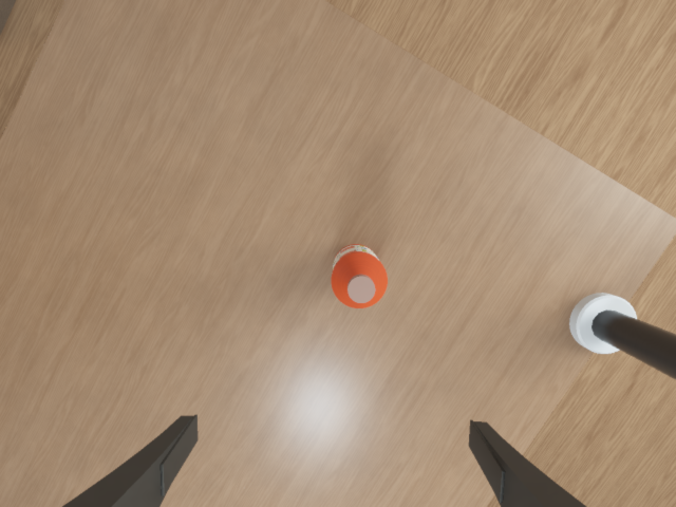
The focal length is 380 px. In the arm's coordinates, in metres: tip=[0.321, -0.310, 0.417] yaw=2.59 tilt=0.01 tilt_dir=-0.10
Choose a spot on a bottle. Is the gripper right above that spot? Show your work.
Bottle: at (358, 277)
Spot straight below the gripper: (339, 271)
Error right in the picture ≈ 0.021 m
Error up in the picture ≈ 0.001 m
Picture right, in the arm's axes = (cos(yaw), sin(yaw)) = (cos(2.59), sin(2.59)) = (-0.852, 0.524)
Picture up, in the arm's axes = (-sin(yaw), cos(yaw)) = (-0.524, -0.852)
Move = error right × picture right + error up × picture up = 0.021 × (-0.852, 0.524) + 0.001 × (-0.524, -0.852) = (-0.018, 0.010) m
Target = tip + move = (0.321, -0.310) + (-0.018, 0.010) = (0.303, -0.300) m
Distance to move = √((-0.018)² + 0.010²) = 0.021 m
Lined up (within 0.02 m)? 0.021 ≥ 0.02, so no
